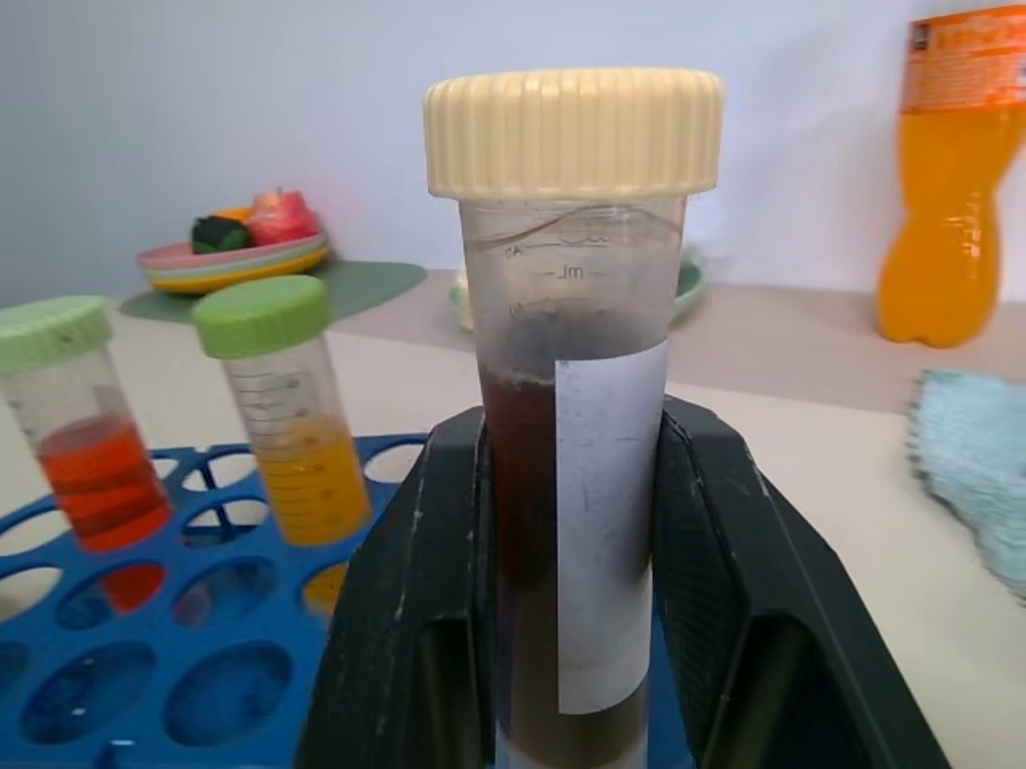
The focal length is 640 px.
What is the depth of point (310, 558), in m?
0.179
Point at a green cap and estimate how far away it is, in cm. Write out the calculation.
Location: (265, 316)
Edge pixels: (198, 329), (327, 303)
Size in the image = √((327 - 198)² + (329 - 303)²) = 132 px
Physical size ≈ 3.2 cm
Depth = focal length × physical size / size in the image = 640 × 3.2 / 132 = 15.5 cm
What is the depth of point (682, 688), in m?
0.071
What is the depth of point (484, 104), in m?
0.063
